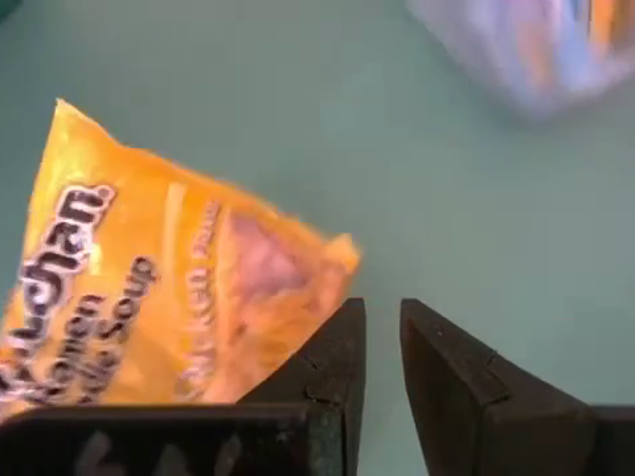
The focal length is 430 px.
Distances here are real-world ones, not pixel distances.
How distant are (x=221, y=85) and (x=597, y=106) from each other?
208 mm

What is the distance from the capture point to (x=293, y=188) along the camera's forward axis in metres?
0.20

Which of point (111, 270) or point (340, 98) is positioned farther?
point (340, 98)

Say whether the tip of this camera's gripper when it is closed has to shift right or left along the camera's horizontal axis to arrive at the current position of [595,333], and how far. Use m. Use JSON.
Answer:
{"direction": "right", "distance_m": 0.120}

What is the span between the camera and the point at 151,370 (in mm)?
124

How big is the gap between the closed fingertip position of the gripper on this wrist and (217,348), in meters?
0.05

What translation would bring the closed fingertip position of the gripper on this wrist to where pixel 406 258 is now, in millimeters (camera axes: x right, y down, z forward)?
(24, -11, 87)

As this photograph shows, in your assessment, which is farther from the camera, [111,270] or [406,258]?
[406,258]

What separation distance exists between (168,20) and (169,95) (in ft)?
0.13

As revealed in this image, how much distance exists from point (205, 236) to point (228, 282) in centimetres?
1.6

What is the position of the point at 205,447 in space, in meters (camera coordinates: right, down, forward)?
(-0.009, 0.018, 0.037)

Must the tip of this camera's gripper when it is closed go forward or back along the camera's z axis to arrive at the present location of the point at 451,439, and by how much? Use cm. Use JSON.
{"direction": "back", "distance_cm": 4.0}

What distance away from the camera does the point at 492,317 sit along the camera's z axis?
0.20m

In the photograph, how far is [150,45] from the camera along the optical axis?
7.97 inches

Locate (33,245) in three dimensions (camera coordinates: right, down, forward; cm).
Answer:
(-7.9, 0.2, 12.4)

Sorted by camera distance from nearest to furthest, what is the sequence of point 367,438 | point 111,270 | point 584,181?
point 111,270 < point 367,438 < point 584,181

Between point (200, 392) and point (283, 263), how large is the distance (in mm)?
47

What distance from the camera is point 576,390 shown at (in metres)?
0.19

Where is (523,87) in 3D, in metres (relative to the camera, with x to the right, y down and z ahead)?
(0.113, -0.083, 0.228)

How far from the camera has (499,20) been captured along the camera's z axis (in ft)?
0.73

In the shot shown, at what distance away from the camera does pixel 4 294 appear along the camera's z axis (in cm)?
16.8

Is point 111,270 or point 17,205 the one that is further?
point 17,205

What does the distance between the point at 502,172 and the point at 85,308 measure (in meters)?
0.19

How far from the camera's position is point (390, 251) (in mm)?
195

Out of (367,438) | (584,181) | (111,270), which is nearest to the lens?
(111,270)

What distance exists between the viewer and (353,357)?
0.07 metres

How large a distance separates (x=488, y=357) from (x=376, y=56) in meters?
0.19
